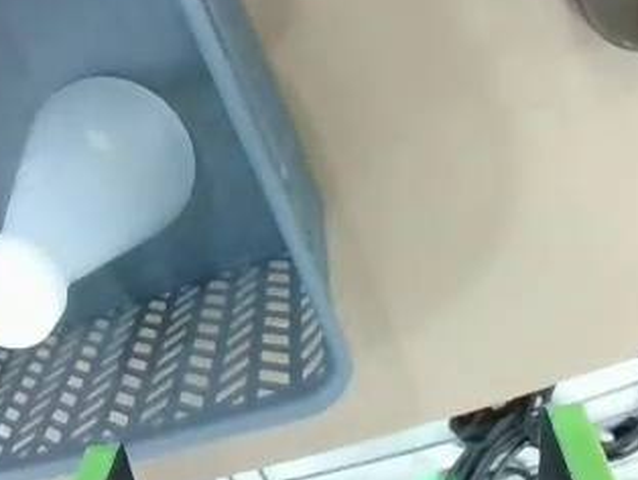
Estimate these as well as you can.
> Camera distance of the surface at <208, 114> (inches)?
13.6in.
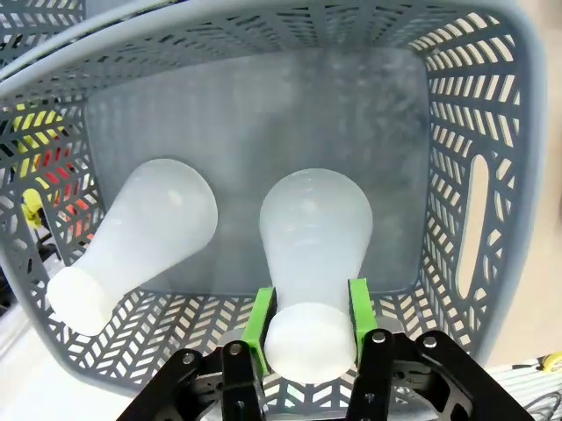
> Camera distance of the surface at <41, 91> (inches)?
5.8in.
